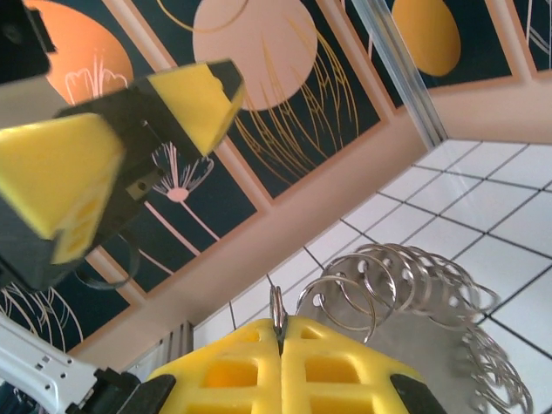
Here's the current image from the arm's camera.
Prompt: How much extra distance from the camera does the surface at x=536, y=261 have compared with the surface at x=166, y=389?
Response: approx. 33.2 cm

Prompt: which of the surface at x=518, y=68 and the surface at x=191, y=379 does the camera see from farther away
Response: the surface at x=518, y=68

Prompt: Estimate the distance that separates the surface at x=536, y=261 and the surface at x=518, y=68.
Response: approx. 32.7 cm

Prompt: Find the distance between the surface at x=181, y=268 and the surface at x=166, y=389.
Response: approx. 73.3 cm

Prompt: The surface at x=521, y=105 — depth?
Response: approx. 57.3 cm

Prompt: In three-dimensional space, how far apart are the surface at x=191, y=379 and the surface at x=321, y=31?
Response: approx. 77.4 cm

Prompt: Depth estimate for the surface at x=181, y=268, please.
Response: approx. 75.8 cm

